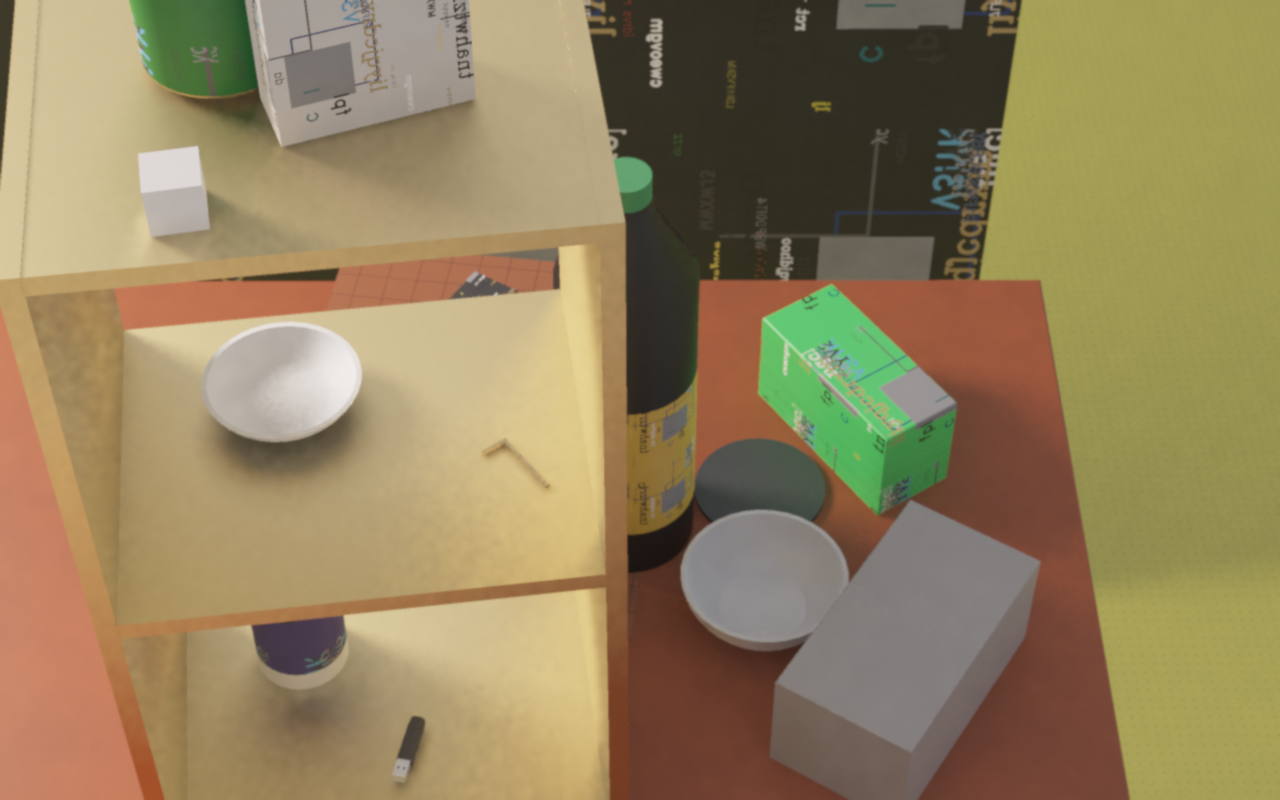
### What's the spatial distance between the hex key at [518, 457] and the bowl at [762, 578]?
approximately 0.32 m

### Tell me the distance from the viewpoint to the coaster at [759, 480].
approximately 1.56 m

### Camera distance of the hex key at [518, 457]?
approximately 1.23 m

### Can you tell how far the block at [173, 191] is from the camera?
approximately 0.98 m

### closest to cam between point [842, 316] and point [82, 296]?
point [82, 296]

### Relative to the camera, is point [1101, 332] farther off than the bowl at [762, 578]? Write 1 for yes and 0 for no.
1

